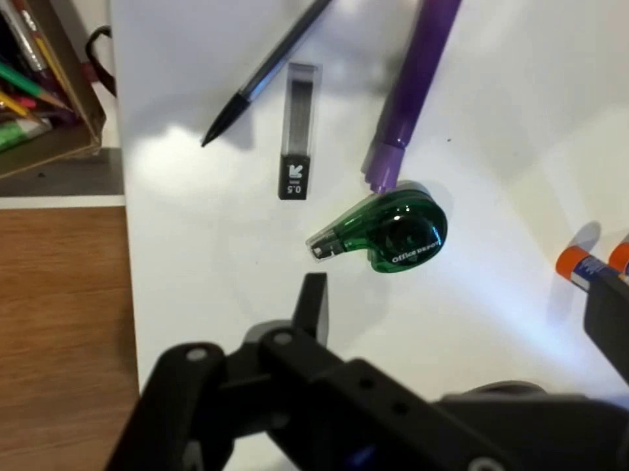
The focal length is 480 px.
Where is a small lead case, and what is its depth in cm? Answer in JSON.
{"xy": [296, 131], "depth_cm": 25.3}
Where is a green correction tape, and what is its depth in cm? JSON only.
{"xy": [404, 229], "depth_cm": 29.6}
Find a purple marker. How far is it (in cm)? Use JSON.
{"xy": [414, 86], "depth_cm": 25.8}
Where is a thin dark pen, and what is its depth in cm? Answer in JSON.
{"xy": [266, 72], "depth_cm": 23.1}
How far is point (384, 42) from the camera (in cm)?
25.2
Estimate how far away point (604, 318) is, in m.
0.15
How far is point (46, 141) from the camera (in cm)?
40.8
